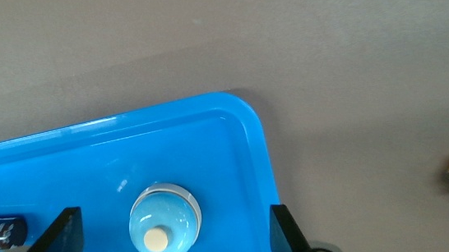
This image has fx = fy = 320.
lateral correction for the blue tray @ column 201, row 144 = 16 millimeters to the right
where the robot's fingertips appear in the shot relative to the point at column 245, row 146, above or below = below
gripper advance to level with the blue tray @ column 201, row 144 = 122 millimeters
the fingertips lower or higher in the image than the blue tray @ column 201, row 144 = lower
